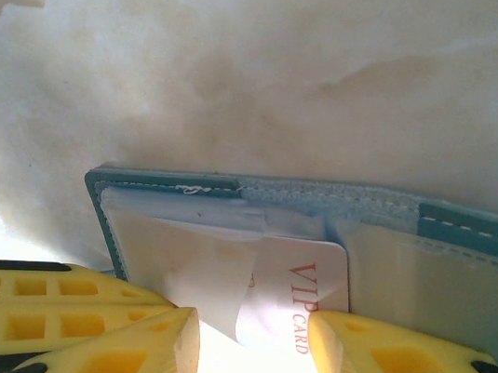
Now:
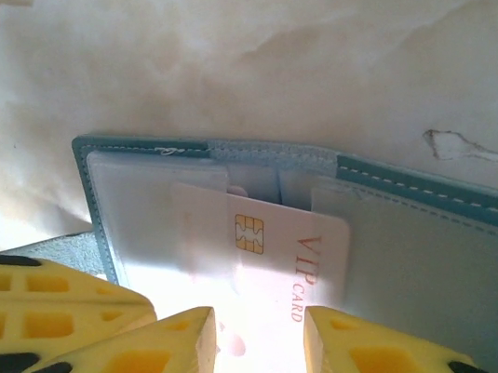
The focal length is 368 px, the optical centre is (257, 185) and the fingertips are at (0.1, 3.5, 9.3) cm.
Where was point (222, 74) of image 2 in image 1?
[288, 108]
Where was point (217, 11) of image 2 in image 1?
[286, 27]
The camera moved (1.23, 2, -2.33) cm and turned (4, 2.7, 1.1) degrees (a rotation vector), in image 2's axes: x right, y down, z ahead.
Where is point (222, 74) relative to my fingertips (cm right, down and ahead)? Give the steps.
Same point in image 1: (288, 108)
Lens distortion: small
Corrected for the turn = (288, 108) rotated by (-4, -2.7, -1.1) degrees = (269, 134)
Parallax in y = 134 - 74 = 60 px
Pixels from centre = 134 - 185 = -51 px
Depth = (focal length * move down - pixels from centre * move ahead) / parallax = (368 * 2 - (-51) * (-2.33)) / 60 = (736 - 118.83) / 60 = 617.17 / 60 = 10.3 cm
Right of the camera = (x - centre x) * depth / focal length = (222 - 257) * 10.3 / 368 = -1.0 cm
Down from the camera = (y - centre y) * depth / focal length = (74 - 185) * 10.3 / 368 = -3.1 cm
Offset = (right, down, depth) - fingertips = (-1.0, -3.1, 10.3) - (0.1, 3.5, 9.3) = (-1.1, -6.6, 1.0) cm
Between the fingers? no
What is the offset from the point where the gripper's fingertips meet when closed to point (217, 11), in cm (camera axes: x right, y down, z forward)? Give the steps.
Same point in image 1: (286, 27)
Lens distortion: small
Corrected for the turn = (286, 27) rotated by (-4, -2.7, -1.1) degrees = (265, 57)
Parallax in x = 265 - 217 = 48 px
Pixels from centre = 265 - 257 = 8 px
Depth = (focal length * move right - pixels from centre * move ahead) / parallax = (368 * 1.23 - 8 * (-2.33)) / 48 = (452.64 - (-18.64)) / 48 = 471.28 / 48 = 9.8 cm
Right of the camera = (x - centre x) * depth / focal length = (217 - 257) * 9.8 / 368 = -1.1 cm
Down from the camera = (y - centre y) * depth / focal length = (11 - 185) * 9.8 / 368 = -4.6 cm
Offset = (right, down, depth) - fingertips = (-1.1, -4.6, 9.8) - (0.1, 3.5, 9.3) = (-1.2, -8.1, 0.5) cm
Between the fingers? no
